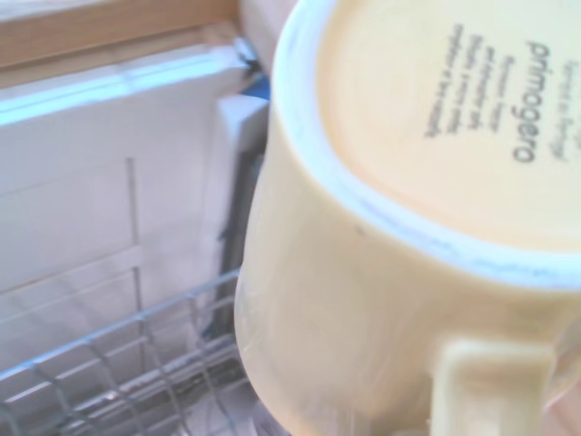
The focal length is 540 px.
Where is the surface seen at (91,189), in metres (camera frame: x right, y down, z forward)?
(-0.130, -0.020, 0.342)

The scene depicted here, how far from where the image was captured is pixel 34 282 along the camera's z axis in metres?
0.41

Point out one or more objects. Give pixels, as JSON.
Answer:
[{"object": "mug", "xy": [408, 227]}]

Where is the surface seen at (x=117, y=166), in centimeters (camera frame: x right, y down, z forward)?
(-11.1, -3.3, 33.5)

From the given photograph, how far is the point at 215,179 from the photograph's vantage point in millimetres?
380

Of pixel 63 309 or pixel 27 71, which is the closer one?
pixel 27 71

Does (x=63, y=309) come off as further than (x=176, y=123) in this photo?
Yes

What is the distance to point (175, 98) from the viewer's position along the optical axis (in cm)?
30.5

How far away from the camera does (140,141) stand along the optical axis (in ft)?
1.06

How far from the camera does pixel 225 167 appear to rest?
1.174 feet

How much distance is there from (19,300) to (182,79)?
0.24 m

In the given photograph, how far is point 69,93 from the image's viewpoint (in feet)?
0.92

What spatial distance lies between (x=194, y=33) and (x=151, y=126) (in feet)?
0.19

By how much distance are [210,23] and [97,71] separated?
6.7 cm

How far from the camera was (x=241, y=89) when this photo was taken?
1.043ft

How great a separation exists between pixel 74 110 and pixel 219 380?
29.5 centimetres

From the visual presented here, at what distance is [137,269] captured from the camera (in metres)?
0.47
